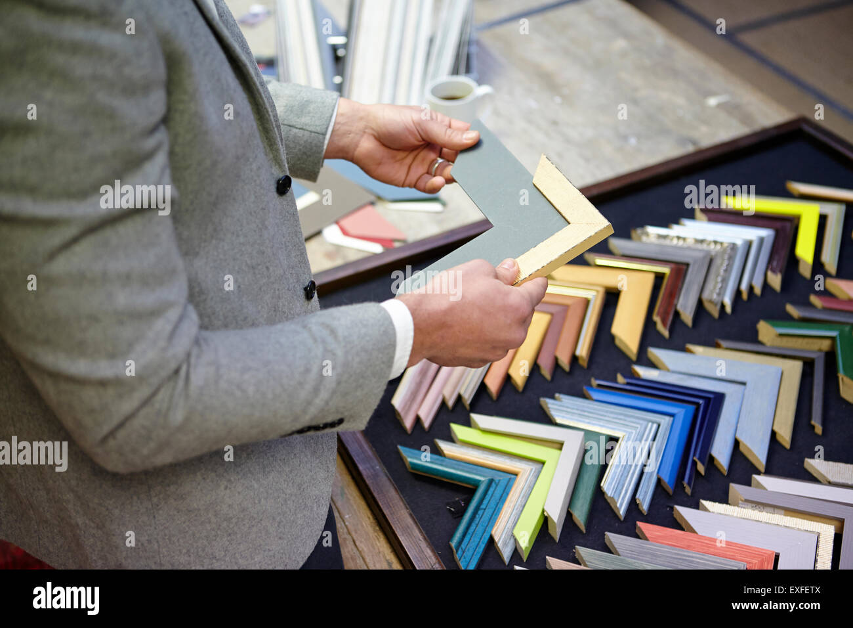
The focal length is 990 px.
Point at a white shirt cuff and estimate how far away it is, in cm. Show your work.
Pixel: (401, 334)
Opposite edges: (398, 299), (401, 372)
Apparent size = √((401 - 398)² + (372 - 299)²) = 73 px
True size ≈ 8.0 cm
Distance from the camera = focal length × true size / apparent size = 990 × 8.0 / 73 = 108.5 cm
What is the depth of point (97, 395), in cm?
93.4
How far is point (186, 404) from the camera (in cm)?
95.7
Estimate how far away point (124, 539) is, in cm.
111.0
